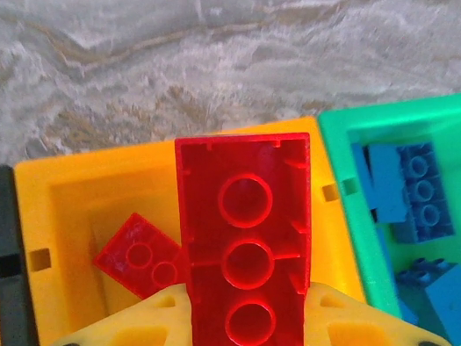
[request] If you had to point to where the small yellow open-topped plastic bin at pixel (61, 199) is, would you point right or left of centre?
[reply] Left.
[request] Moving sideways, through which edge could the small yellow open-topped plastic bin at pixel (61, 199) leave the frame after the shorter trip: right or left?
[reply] Left.
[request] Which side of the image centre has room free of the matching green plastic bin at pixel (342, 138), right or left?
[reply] Left.
